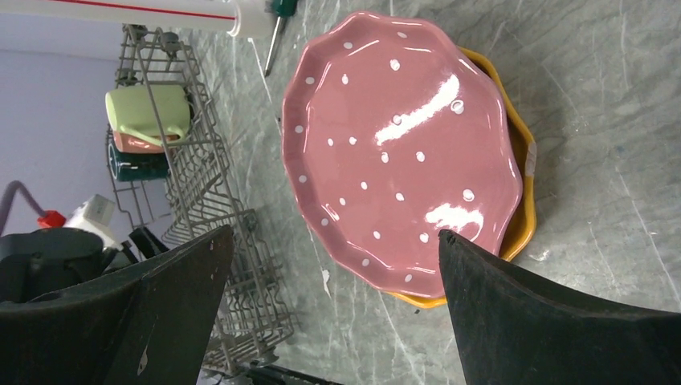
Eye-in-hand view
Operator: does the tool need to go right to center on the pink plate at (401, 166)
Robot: Yep
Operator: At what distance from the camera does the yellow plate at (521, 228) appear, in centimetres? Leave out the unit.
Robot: 19.3
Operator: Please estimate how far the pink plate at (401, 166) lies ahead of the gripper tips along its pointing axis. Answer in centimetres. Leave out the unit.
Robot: 8.6
